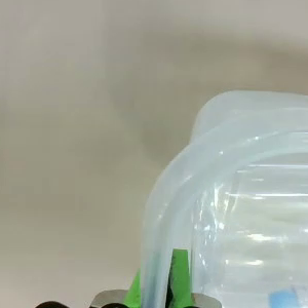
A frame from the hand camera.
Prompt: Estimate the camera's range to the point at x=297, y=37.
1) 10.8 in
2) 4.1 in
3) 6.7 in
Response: 1

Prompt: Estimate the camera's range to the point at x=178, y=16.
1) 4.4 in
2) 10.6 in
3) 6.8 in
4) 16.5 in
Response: 2

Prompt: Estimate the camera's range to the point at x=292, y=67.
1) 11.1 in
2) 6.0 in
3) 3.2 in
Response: 1

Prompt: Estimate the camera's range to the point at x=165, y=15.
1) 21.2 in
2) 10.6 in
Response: 2

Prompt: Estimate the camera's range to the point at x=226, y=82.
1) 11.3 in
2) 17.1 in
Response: 1

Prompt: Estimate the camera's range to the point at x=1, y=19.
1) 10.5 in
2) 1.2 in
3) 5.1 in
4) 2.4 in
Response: 1

